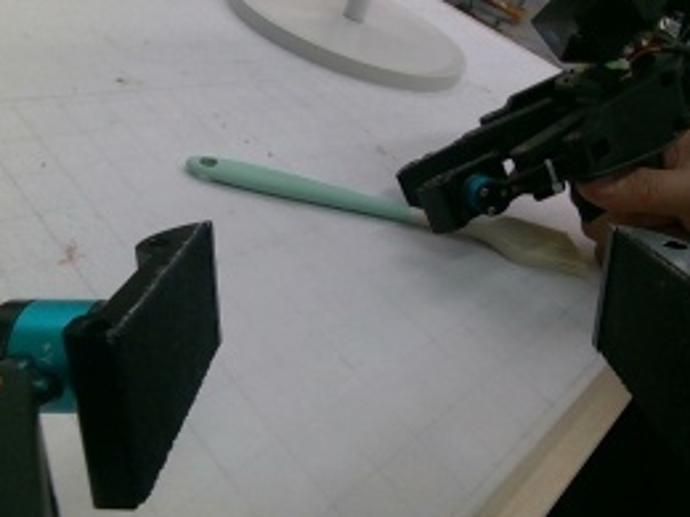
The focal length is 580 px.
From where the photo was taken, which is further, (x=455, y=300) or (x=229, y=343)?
(x=455, y=300)

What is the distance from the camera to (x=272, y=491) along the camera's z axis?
161 mm

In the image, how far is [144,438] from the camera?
7.6 centimetres

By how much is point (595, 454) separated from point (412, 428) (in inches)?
2.91

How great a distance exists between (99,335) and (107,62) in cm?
28.3

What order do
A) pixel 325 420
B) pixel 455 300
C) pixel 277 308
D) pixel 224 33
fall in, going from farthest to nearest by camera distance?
pixel 224 33 > pixel 455 300 > pixel 277 308 > pixel 325 420

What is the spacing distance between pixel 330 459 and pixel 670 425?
110 millimetres

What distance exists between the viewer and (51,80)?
276 mm

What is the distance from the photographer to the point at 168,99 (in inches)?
11.82

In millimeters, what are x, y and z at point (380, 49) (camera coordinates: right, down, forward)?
(28, -163, 440)

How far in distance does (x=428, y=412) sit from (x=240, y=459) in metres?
0.068

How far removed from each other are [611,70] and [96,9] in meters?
0.302

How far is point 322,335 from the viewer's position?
21.0 centimetres

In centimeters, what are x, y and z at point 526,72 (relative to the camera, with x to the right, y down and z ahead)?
(18.4, -18.8, 57.2)

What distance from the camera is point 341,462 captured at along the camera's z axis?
174 mm

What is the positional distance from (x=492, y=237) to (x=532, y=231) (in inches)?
1.23

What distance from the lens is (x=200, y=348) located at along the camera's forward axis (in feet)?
0.323

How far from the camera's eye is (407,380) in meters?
0.207

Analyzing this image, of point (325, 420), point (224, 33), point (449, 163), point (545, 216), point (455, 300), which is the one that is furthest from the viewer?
point (224, 33)

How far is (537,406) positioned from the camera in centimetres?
21.9

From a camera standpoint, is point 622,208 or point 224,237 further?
point 622,208

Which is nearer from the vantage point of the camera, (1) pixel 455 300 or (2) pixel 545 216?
(1) pixel 455 300

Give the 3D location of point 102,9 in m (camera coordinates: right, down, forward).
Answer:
(-0.153, -0.157, 0.356)
